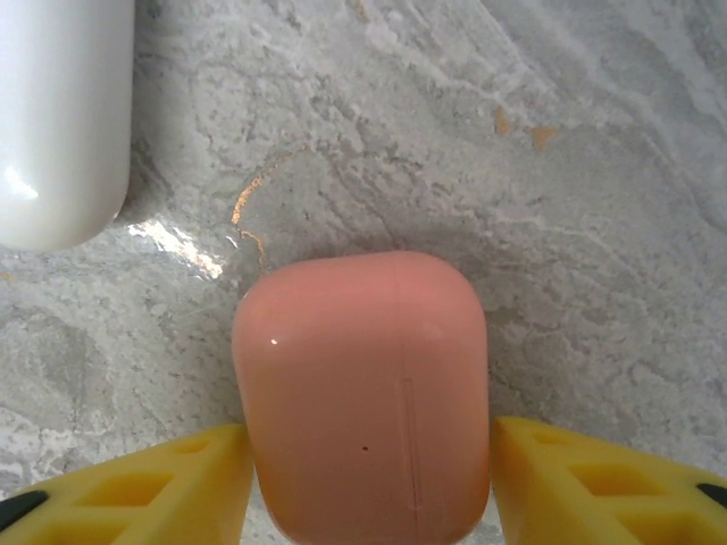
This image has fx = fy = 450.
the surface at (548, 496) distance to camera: 0.065 metres
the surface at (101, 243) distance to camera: 0.087 metres
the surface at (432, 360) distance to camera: 0.071 metres
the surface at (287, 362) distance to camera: 0.071 metres
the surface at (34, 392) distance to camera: 0.097 metres
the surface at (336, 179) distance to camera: 0.082 metres
